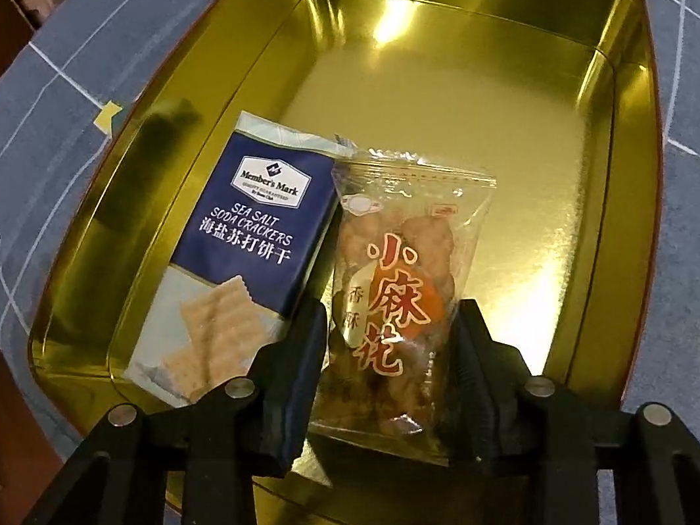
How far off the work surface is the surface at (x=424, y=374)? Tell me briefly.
Its height is 3.1 centimeters.
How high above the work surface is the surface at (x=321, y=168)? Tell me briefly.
Its height is 1.8 centimeters.
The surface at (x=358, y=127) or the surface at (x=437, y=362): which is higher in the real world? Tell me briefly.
The surface at (x=437, y=362) is higher.
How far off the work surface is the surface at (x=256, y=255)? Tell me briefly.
Its height is 1.8 centimeters.
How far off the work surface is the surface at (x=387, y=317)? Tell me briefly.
It's 3.1 centimeters up.
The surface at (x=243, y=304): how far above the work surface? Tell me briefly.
Its height is 1.8 centimeters.
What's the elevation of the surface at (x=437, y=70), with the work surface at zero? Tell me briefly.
Its height is 0.0 centimeters.
